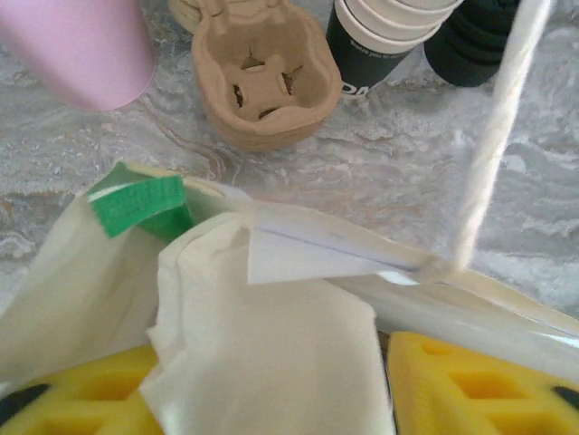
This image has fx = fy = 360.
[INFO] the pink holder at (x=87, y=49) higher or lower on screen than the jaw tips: higher
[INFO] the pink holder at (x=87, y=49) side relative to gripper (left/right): left
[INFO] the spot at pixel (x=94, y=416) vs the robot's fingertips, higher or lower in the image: lower
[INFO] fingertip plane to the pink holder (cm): 21
